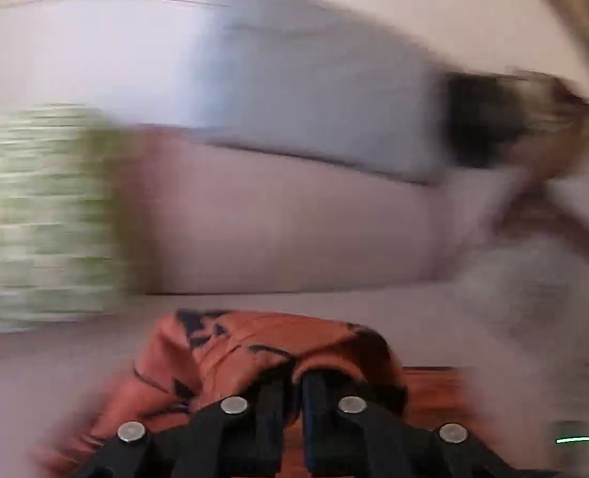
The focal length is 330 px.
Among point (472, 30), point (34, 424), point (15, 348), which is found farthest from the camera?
point (472, 30)

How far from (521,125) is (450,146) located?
23.7 cm

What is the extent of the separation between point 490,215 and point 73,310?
93.9 cm

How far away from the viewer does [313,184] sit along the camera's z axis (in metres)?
0.66

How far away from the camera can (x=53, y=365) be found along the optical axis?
29.2 cm

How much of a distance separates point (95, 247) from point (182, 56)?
496mm

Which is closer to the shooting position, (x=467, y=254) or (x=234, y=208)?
(x=234, y=208)

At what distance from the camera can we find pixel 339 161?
758 mm

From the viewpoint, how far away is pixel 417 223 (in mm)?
813

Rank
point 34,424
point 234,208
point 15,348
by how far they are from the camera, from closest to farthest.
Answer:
point 34,424, point 15,348, point 234,208

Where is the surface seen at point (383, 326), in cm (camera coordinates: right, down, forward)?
(16.0, 15.5, 56.0)

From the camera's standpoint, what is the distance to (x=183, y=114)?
670 mm

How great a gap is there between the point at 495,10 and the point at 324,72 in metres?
0.68

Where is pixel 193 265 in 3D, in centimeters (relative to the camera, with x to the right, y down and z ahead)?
(-17.2, 4.4, 54.5)

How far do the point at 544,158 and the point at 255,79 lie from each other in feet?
2.32

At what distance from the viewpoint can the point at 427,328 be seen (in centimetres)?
58.7

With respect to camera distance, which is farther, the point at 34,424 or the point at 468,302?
the point at 468,302

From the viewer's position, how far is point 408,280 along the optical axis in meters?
0.78

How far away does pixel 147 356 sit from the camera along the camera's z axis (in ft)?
0.45

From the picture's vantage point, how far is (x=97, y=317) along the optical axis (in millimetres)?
381

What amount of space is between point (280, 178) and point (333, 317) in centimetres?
27.4

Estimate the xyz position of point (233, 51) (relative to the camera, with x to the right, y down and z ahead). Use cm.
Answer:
(-12.1, -38.1, 58.3)
